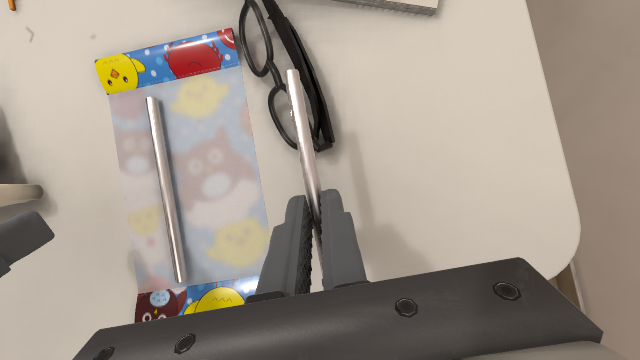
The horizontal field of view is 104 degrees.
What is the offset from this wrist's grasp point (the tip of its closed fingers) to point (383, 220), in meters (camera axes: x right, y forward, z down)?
(0.056, 0.063, 0.018)

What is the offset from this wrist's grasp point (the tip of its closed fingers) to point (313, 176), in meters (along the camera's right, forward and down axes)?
(-0.002, -0.003, -0.018)

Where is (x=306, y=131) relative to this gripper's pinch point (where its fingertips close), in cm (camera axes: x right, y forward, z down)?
(-0.6, -0.1, -4.5)

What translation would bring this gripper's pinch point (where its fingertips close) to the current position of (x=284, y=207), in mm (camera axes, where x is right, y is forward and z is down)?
(-29, 70, 8)

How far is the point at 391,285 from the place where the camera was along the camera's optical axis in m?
0.060

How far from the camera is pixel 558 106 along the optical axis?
0.746 meters

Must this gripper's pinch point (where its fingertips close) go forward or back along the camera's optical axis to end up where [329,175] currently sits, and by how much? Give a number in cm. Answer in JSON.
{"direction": "forward", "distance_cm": 6.8}

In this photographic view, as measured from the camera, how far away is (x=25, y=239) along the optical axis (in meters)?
0.143

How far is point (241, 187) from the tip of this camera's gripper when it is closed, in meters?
0.100

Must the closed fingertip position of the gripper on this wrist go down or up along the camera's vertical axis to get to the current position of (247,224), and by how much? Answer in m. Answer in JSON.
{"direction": "down", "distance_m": 0.023}

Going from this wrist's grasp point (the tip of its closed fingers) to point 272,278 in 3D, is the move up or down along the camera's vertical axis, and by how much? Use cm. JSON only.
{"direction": "down", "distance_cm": 1.9}

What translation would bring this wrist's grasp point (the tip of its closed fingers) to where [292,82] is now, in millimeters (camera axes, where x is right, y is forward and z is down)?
(-14, -1, -74)

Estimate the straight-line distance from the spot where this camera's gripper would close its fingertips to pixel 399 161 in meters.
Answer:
0.099

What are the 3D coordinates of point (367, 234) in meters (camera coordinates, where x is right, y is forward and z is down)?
(0.041, 0.216, 0.046)

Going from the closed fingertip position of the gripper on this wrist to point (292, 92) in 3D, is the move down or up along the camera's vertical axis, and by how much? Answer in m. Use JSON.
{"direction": "up", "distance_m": 0.068}

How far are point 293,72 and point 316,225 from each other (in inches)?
3.63

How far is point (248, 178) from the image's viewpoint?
225mm

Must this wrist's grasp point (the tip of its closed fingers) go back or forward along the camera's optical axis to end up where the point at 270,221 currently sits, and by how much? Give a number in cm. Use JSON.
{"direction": "forward", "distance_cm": 7.1}
